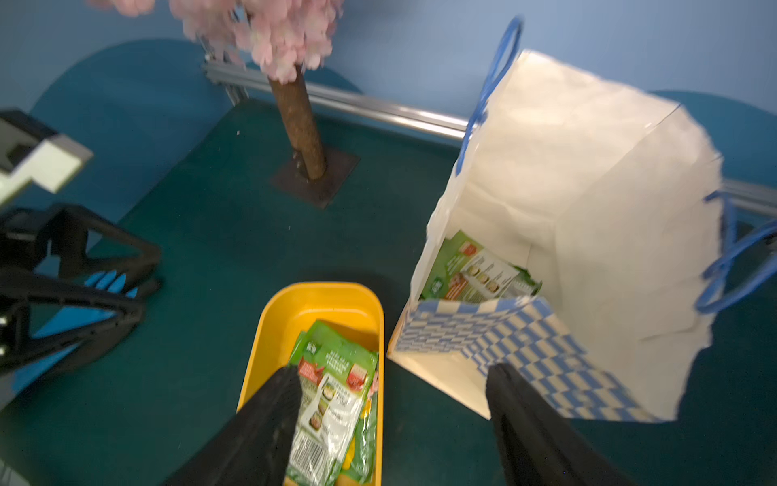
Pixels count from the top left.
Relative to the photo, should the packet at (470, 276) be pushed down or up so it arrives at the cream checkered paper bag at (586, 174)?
up

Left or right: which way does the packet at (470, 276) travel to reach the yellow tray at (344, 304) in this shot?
left

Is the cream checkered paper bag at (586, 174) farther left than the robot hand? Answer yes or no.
no

